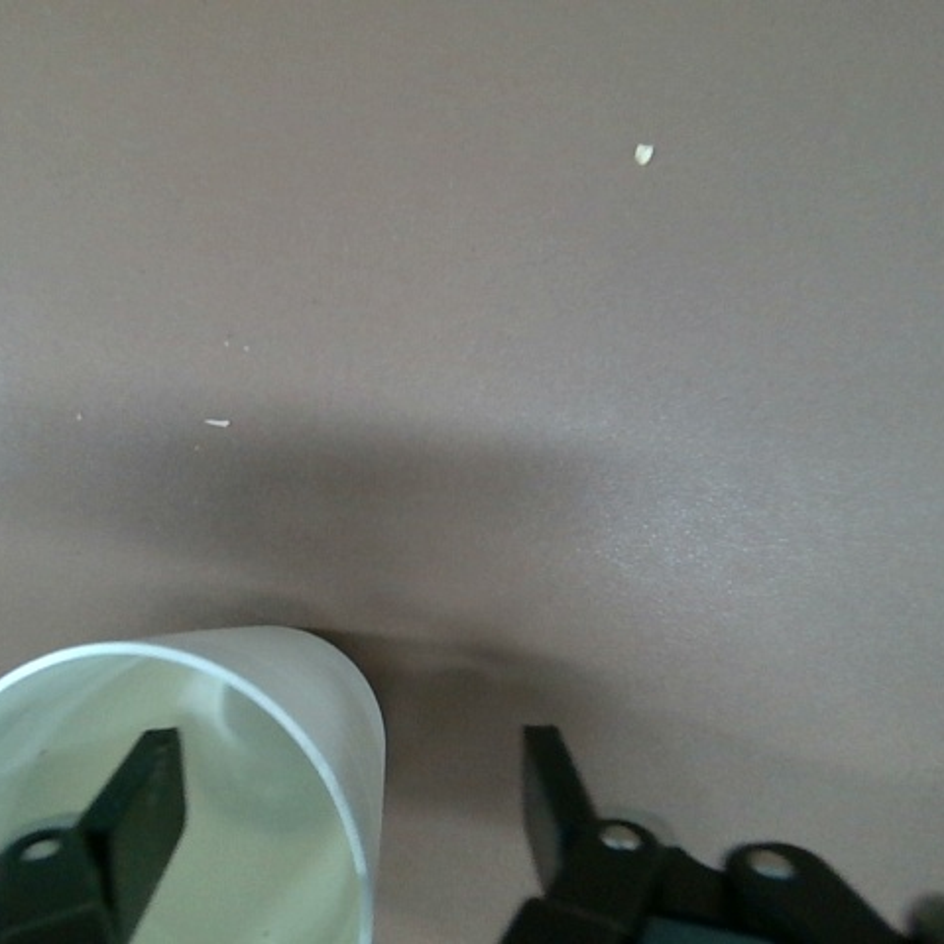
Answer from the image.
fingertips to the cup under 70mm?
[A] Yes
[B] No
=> [A] Yes
